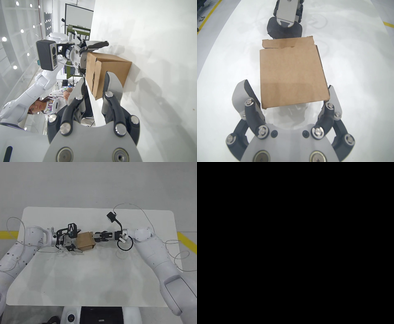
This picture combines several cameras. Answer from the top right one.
- depth at the carton seen at (292, 74) (centimetres): 9.5
- depth at the spot at (232, 39) (centimetres): 20.6
- depth at the spot at (270, 47) (centimetres): 10.9
